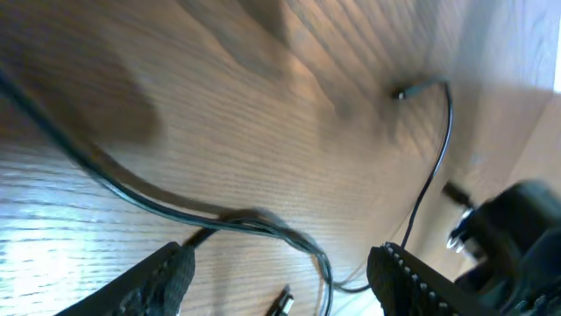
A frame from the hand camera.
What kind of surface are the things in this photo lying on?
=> They are lying on a brown surface with a wood grain.
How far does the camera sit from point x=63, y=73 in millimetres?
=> approx. 90 mm
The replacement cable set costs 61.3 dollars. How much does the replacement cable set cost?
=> The replacement cable set costs 61.3 dollars.
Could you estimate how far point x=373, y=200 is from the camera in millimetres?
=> approx. 278 mm
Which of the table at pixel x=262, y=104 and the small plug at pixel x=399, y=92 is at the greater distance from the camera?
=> the small plug
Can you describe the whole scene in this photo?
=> A close, tilted view shows dark cables curving across a brown wood-grain surface. Dark gripper fingers reach in from the bottom edge, and a bulky black object sits at the lower right. A small dark connector on a thin cable lies towards the upper right.
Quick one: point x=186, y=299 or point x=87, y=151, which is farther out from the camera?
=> point x=186, y=299
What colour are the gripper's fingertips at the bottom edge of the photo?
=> The gripper's fingertips are black.
